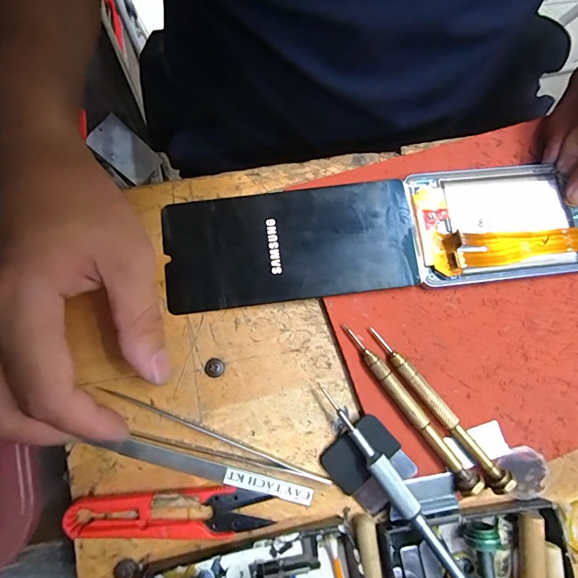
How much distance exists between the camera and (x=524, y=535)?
21.4 cm

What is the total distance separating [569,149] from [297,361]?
216 millimetres

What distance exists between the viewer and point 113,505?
7.86 inches

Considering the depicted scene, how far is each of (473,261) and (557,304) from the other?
6.4 cm

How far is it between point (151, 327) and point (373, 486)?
0.146 m

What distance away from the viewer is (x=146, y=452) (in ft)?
0.701

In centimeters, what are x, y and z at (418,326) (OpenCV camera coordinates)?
(7.8, 2.3, 23.9)

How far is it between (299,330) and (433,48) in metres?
0.220

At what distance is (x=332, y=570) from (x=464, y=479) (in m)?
0.085

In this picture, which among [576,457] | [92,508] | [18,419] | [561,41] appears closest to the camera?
[18,419]

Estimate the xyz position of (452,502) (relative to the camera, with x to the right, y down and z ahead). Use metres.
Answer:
(0.090, 0.118, 0.218)

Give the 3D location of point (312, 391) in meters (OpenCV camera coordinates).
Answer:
(0.014, 0.059, 0.230)

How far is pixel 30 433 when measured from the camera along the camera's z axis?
0.560ft

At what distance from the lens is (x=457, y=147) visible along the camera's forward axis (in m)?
0.267

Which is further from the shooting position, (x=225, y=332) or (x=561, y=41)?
(x=561, y=41)

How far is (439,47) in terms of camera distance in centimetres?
27.9

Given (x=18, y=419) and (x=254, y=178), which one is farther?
(x=254, y=178)

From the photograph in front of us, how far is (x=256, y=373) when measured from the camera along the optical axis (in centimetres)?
22.9

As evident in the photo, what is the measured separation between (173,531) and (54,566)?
143mm

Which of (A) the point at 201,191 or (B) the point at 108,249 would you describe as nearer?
(B) the point at 108,249

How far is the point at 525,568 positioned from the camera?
0.686ft

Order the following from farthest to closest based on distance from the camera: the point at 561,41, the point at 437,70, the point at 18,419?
the point at 561,41 → the point at 437,70 → the point at 18,419

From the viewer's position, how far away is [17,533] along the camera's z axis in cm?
22.4
